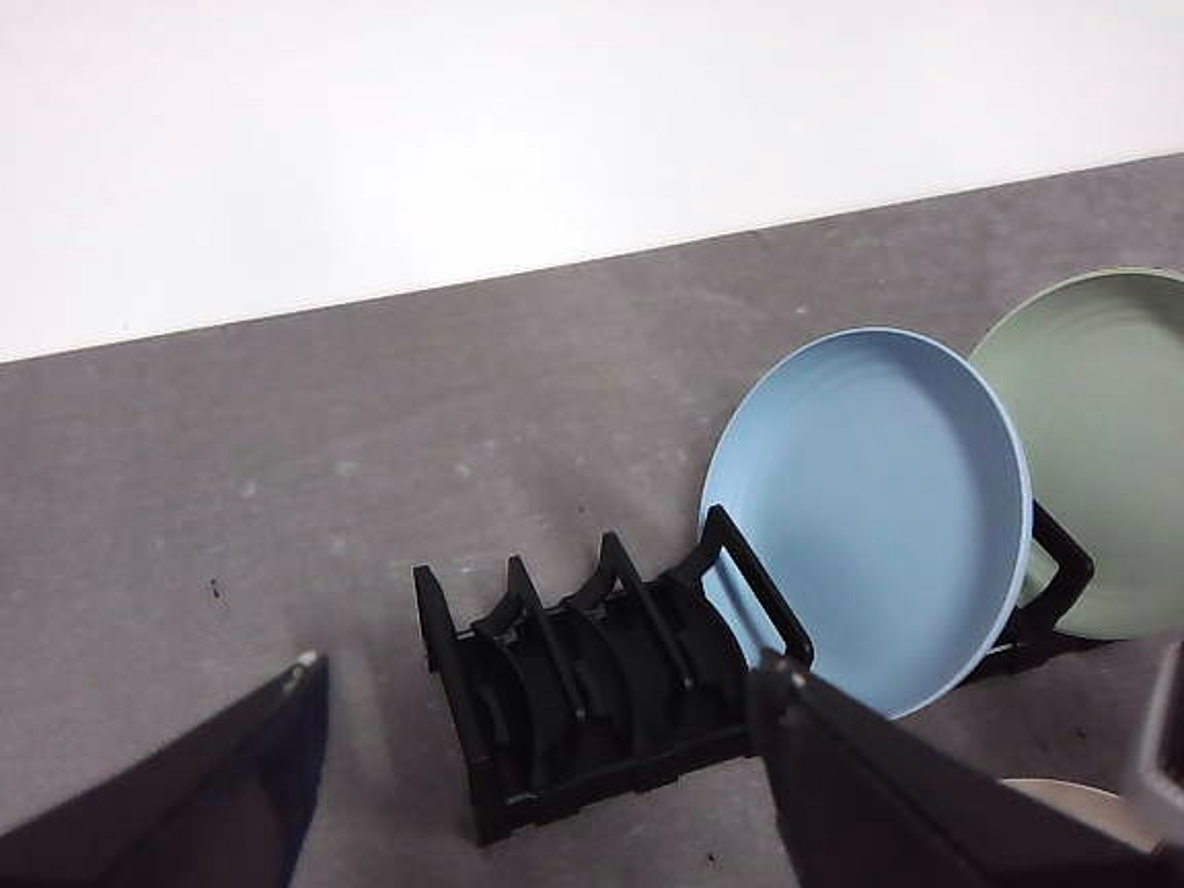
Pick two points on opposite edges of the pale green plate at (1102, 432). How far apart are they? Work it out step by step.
True size ≈ 20.1 cm
Opposite edges: (1077, 278), (1077, 634)
Size in the image = 634 - 278 = 356 px
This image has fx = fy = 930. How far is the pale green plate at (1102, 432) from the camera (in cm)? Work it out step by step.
Distance from the camera = focal length × true size / size in the image = 930 × 20.1 / 356 = 52.5 cm
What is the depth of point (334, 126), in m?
0.705
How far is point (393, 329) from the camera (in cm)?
78.0
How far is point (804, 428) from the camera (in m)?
0.532
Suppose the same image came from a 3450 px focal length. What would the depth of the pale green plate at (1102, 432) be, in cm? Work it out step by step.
Distance from the camera = focal length × true size / size in the image = 3450 × 20.1 / 356 = 194.8 cm
